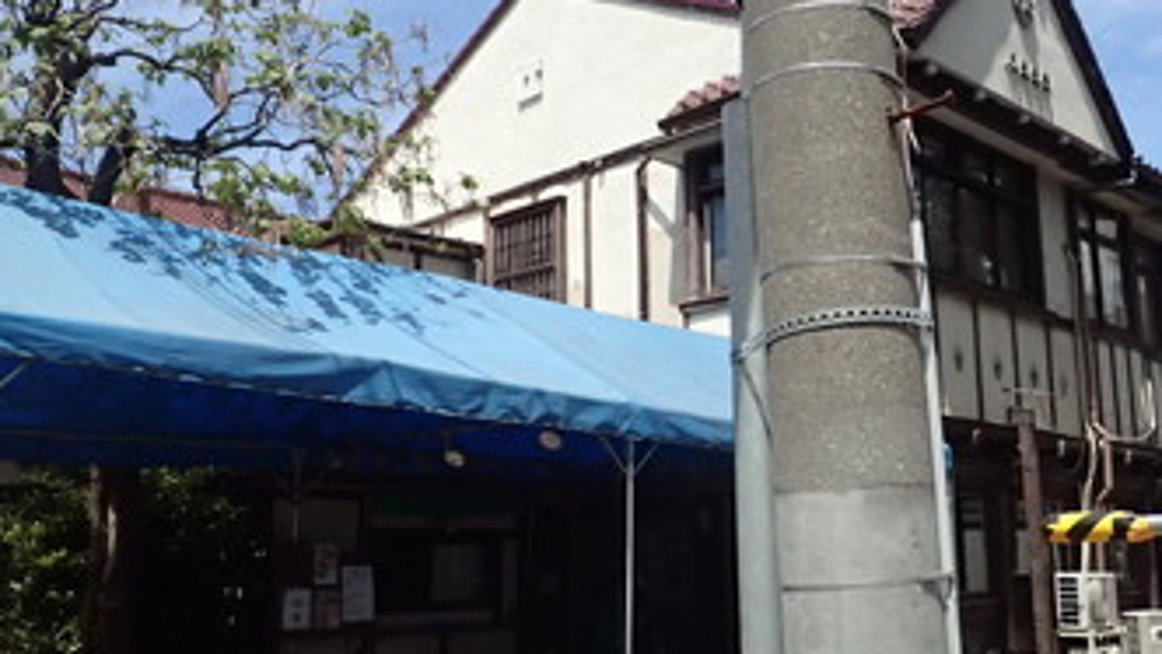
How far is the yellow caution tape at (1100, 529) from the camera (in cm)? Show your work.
Edge pixels: (1046, 529), (1152, 527)
True size ≈ 37.5 cm
Size in pixels = √((1152 - 1046)² + (529 - 527)²) = 106 px
Focal length ≈ 1140 px
Distance from the camera = focal length × true size / size in pixels = 1140 × 37.5 / 106 = 403.3 cm
